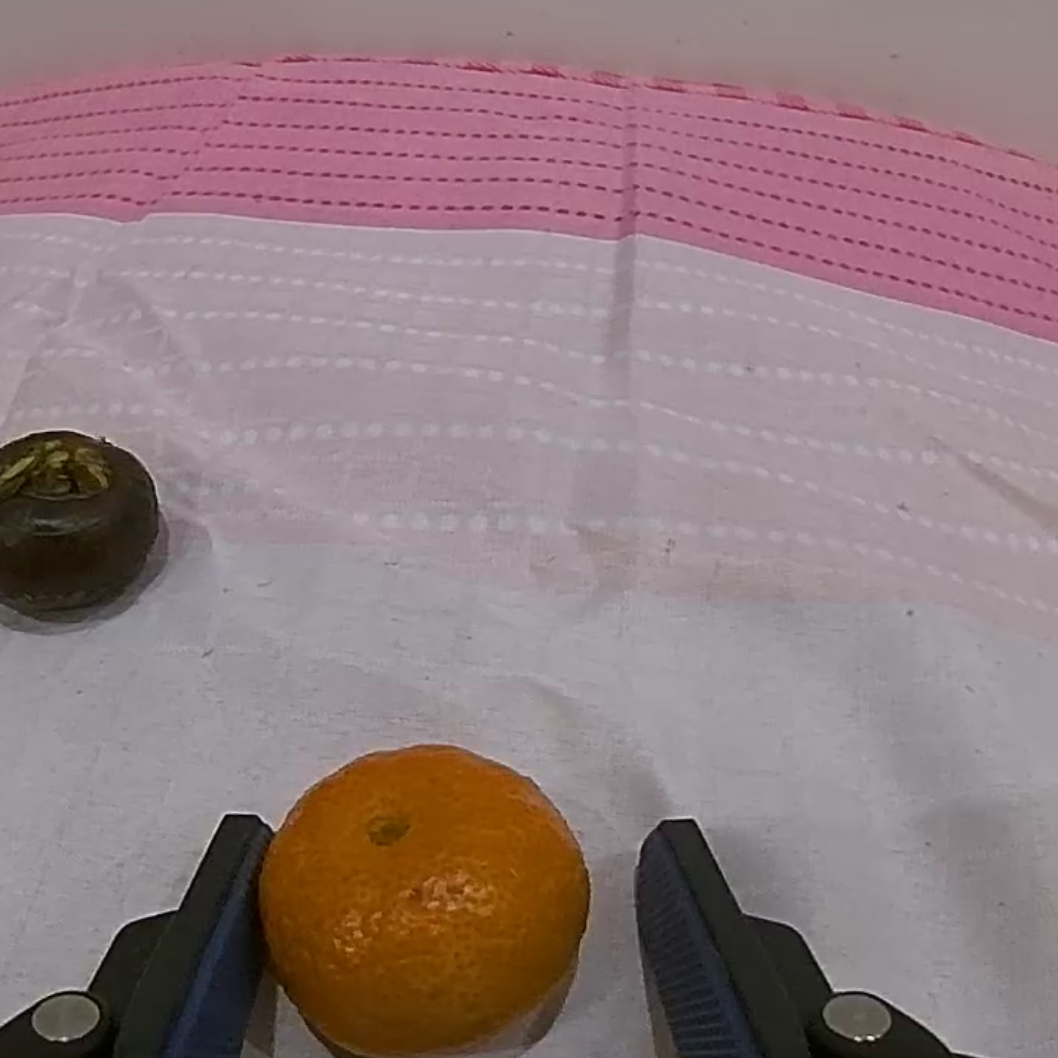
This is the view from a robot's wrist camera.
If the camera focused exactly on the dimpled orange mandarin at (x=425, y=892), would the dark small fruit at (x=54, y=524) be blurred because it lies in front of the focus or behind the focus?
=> behind the focus
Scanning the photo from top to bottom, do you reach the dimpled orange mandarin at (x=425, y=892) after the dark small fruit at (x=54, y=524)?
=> yes
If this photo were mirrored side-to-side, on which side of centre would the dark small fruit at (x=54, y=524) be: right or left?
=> right
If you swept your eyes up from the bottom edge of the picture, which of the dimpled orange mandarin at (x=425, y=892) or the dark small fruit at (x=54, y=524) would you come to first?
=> the dimpled orange mandarin
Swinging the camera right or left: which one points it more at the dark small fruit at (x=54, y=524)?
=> left
